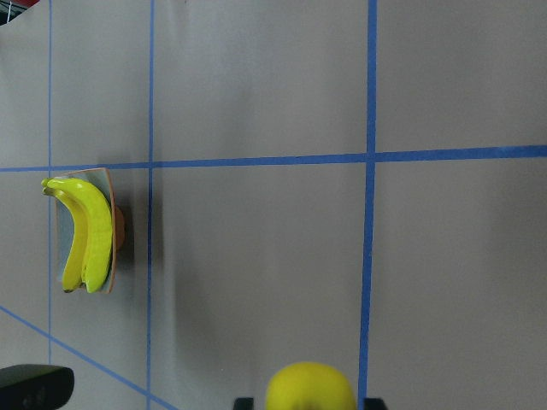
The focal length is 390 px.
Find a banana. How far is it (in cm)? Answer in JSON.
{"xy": [79, 190], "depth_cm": 65.1}
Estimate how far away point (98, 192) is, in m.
0.661
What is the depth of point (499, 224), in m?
0.345
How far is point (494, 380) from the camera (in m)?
0.350
